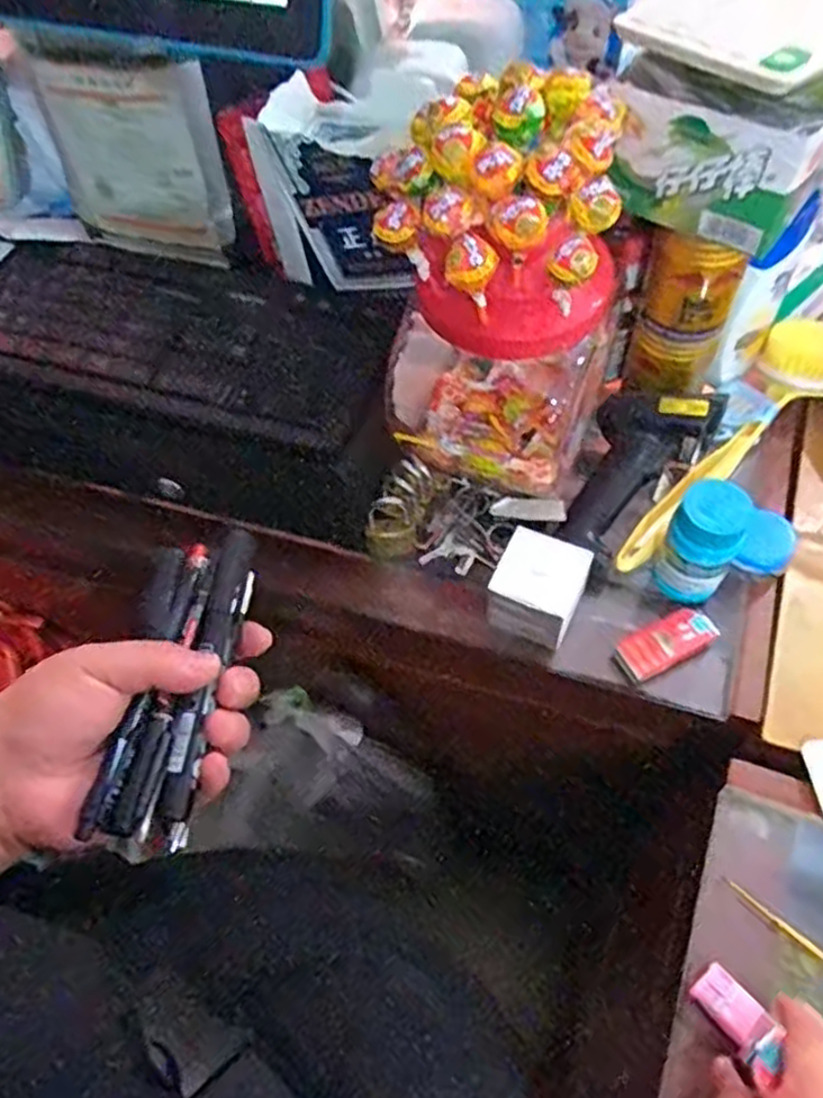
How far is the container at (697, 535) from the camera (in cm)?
53.8
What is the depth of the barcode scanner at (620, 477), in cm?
59.3
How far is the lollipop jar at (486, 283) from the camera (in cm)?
49.5
